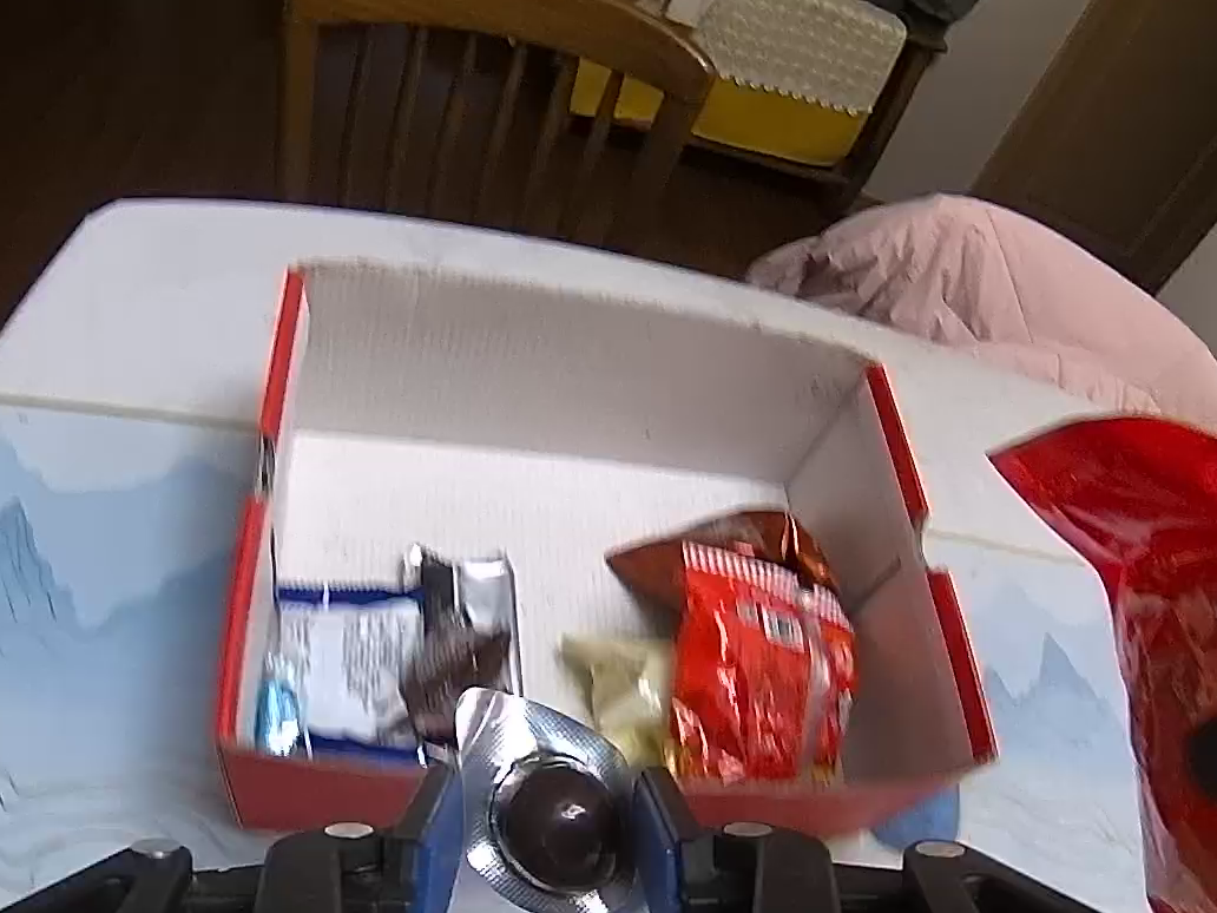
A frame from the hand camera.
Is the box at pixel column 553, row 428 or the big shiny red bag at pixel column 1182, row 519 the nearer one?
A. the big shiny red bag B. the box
A
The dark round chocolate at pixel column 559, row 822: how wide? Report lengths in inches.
0.9 inches
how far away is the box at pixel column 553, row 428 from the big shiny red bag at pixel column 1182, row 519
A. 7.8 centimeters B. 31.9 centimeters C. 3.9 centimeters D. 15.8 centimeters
B
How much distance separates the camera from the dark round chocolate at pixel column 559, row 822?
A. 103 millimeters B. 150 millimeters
B
